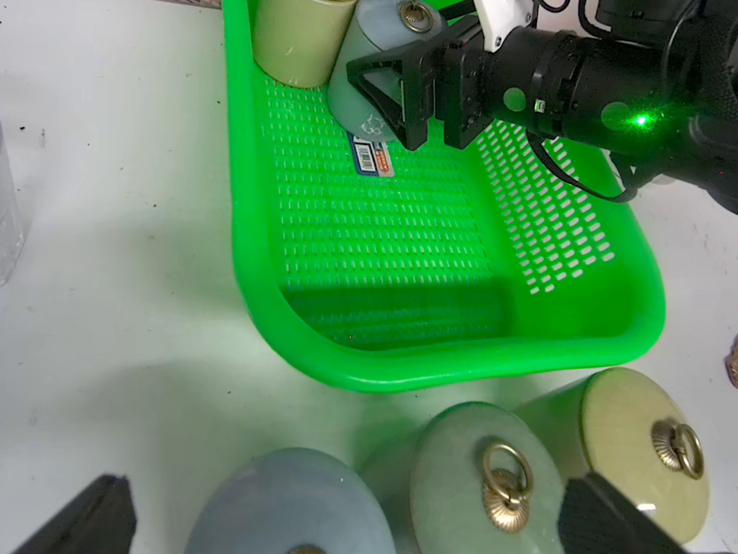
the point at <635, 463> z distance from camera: 241mm
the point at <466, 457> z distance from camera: 209mm
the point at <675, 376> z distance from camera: 412mm
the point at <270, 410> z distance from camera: 275mm
